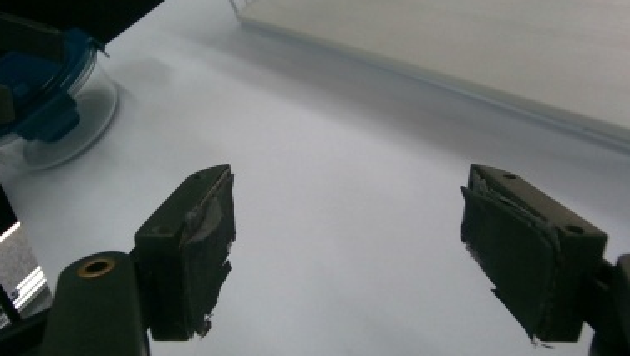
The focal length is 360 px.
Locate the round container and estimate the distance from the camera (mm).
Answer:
(47, 111), 299 mm

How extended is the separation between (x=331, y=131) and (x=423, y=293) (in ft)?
0.44

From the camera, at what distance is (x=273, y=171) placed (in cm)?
27.0

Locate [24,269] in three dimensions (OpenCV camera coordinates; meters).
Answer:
(-1.040, 0.329, 1.310)

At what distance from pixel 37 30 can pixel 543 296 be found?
0.32 m

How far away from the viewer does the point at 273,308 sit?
0.21m

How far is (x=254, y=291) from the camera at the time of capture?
0.729ft

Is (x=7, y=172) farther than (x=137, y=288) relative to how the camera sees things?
Yes

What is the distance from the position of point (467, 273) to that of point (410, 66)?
0.15 metres

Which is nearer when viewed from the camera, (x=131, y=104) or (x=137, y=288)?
(x=137, y=288)

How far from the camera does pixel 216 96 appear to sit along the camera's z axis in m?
0.34

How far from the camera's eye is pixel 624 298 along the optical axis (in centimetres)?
6.1

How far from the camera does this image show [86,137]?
1.170 feet

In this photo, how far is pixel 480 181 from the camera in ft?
0.32

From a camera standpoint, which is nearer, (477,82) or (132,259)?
(132,259)

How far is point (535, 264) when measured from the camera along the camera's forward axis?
0.244 ft

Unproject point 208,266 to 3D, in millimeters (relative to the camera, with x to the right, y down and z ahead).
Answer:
(-23, 19, 80)

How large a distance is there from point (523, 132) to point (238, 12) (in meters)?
0.32
